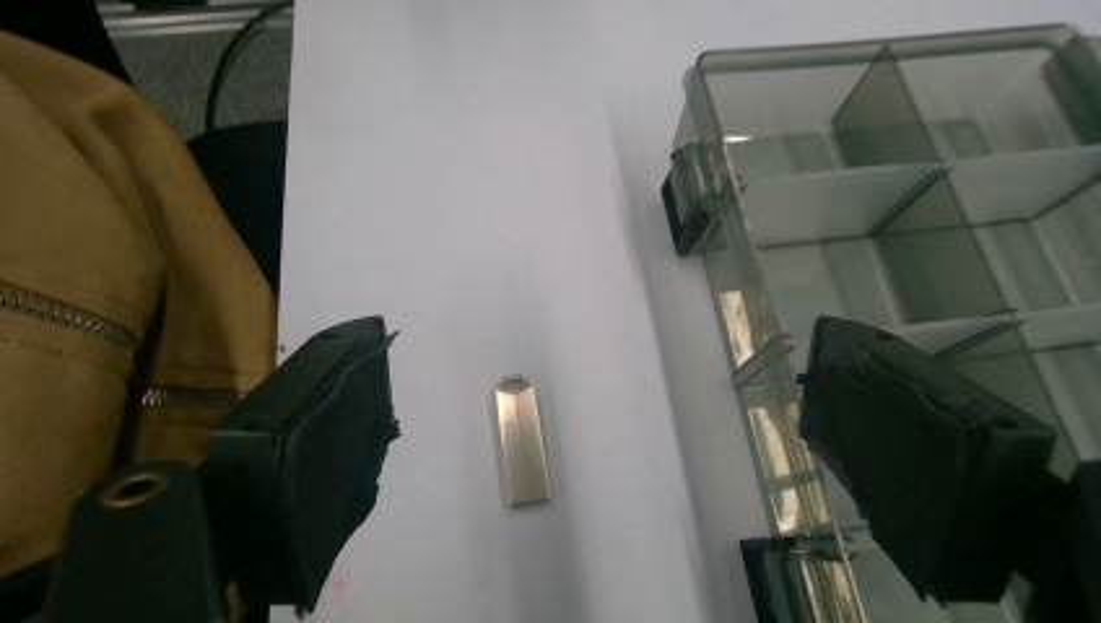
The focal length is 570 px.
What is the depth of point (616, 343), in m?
0.18
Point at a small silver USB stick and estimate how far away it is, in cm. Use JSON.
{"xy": [523, 442], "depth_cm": 16.7}
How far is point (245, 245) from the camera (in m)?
0.27
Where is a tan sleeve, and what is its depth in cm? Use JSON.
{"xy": [79, 260], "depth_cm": 17.7}
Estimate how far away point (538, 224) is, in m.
0.20
